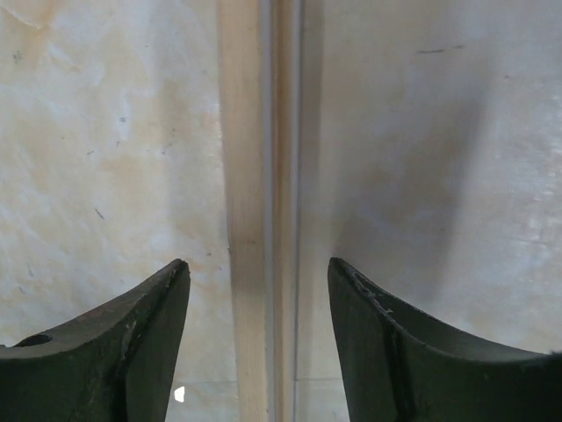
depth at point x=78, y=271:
21.9 cm
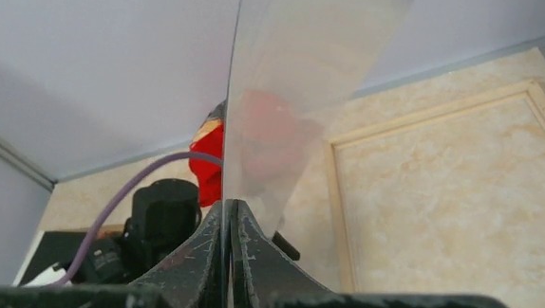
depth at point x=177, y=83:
82.8 cm
